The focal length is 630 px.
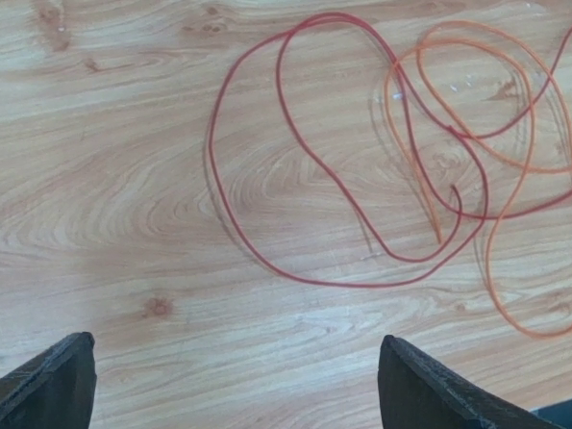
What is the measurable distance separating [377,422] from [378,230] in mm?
116

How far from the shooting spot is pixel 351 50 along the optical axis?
1.310 feet

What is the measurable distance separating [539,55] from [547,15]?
0.029 m

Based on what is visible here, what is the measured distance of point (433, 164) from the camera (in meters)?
0.403

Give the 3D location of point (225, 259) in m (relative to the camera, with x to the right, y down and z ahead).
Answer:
(-0.036, 0.026, 0.359)

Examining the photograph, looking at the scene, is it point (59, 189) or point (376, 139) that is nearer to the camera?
point (59, 189)

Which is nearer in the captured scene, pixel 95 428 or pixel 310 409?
pixel 95 428

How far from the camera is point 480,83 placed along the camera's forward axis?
16.54 inches

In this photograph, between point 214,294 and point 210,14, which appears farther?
point 210,14

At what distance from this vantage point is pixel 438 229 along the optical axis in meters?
0.397

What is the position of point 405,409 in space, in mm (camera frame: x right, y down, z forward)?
(23, 38, 122)

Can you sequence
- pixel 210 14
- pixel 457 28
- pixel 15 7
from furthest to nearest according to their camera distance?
pixel 457 28, pixel 210 14, pixel 15 7

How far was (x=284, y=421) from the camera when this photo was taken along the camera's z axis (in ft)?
1.159

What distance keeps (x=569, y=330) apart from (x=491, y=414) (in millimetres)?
355

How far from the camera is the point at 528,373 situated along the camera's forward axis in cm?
39.9

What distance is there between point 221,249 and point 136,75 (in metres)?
0.111

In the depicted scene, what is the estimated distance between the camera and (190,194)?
0.359 m

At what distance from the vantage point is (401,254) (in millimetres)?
388

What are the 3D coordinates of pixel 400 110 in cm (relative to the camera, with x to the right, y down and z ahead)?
(7.0, -6.4, 40.2)

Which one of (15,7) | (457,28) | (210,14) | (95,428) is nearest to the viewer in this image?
(95,428)

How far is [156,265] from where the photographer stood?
1.140ft

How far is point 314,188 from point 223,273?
0.249 ft

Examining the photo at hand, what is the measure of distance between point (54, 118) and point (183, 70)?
0.079m
